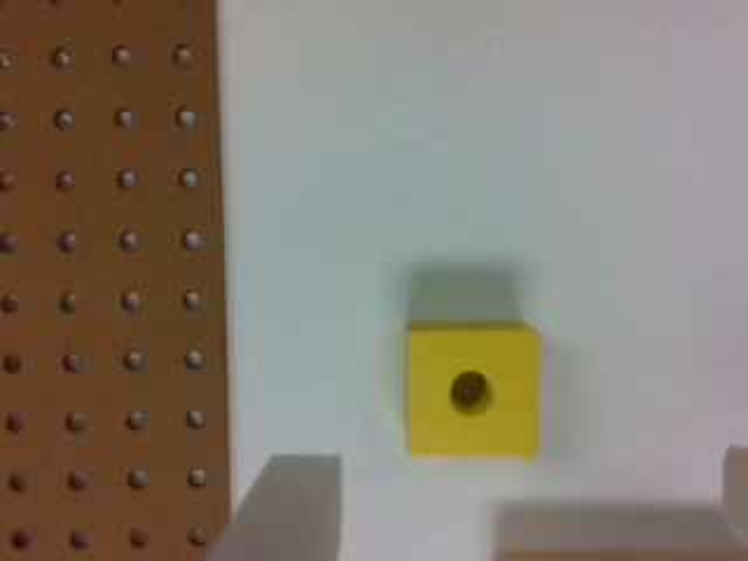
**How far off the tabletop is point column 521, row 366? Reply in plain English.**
It's 0.029 m up.

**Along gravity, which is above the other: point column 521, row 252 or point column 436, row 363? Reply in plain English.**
Point column 436, row 363 is higher.

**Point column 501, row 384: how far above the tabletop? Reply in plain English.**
Its height is 0.029 m.

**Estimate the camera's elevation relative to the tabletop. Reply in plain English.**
The camera is at 0.303 m.

